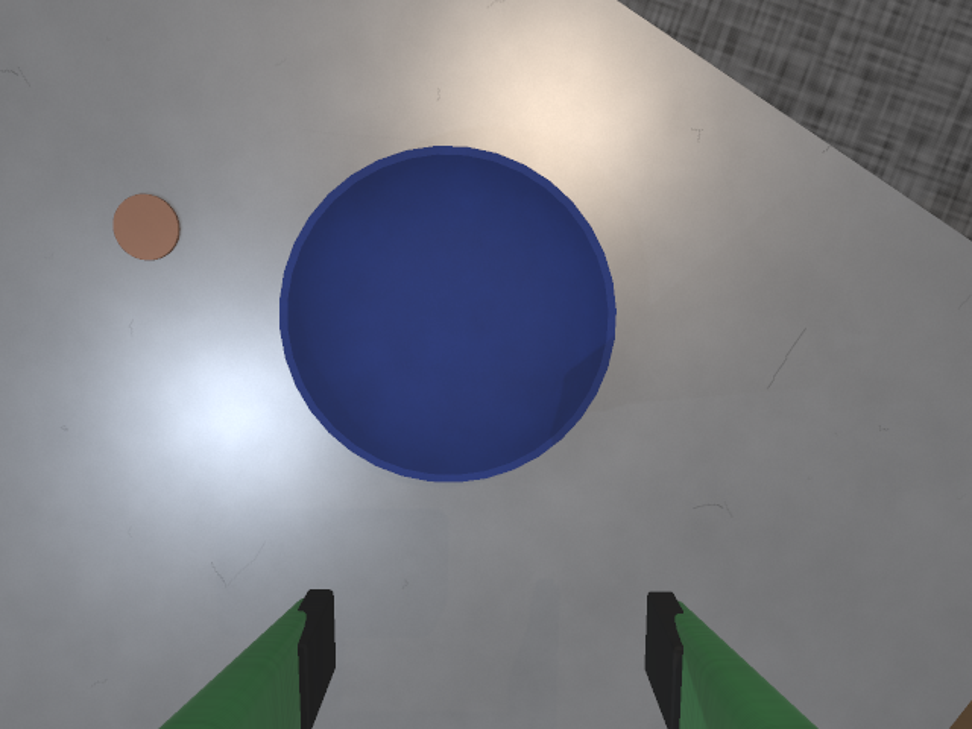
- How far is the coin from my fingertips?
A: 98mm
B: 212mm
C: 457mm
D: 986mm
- B
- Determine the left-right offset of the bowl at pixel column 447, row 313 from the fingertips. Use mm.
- Left: 18mm.
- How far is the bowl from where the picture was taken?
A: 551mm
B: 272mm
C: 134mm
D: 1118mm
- B
